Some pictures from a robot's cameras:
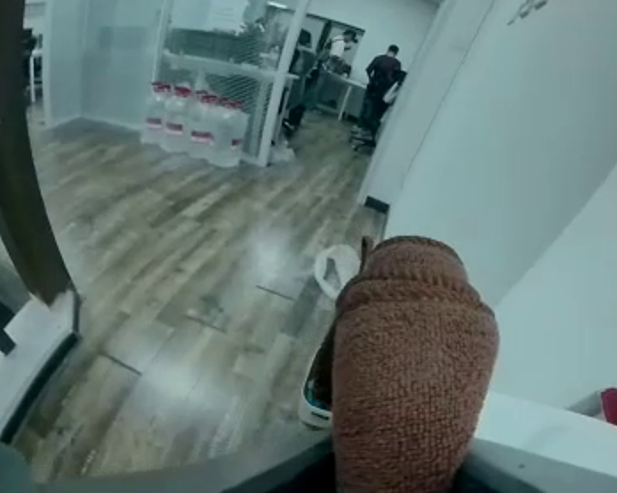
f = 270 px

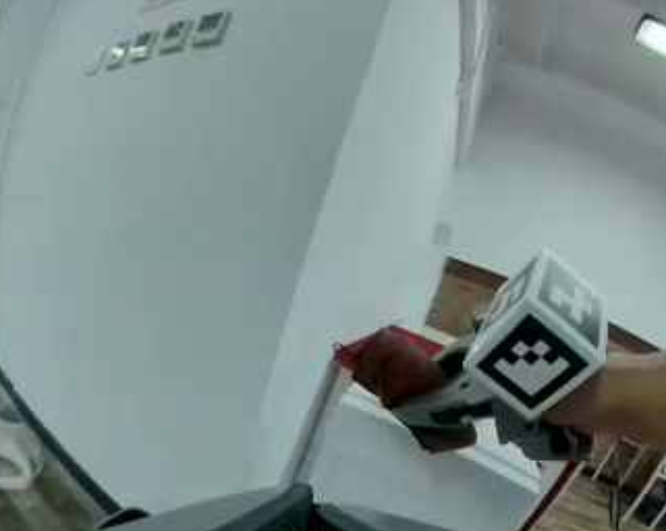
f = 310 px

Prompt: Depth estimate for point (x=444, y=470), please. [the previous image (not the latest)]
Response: about 0.050 m

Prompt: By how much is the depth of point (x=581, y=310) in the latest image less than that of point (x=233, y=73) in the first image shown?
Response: 1.996 m

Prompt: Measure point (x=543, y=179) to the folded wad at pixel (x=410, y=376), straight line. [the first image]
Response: about 0.368 m

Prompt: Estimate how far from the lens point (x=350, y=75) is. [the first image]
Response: about 4.668 m

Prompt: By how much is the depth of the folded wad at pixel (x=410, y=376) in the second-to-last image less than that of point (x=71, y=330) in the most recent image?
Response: 0.698 m

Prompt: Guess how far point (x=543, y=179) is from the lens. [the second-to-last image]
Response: about 0.269 m

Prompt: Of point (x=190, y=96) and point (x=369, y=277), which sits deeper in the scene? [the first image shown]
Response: point (x=190, y=96)

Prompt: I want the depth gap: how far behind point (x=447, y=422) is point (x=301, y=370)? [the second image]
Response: about 0.438 m

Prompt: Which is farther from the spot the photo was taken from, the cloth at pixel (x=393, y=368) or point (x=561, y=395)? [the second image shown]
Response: the cloth at pixel (x=393, y=368)

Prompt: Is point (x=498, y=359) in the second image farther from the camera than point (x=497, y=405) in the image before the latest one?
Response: yes

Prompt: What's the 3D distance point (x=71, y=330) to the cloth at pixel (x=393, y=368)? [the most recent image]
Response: about 0.975 m

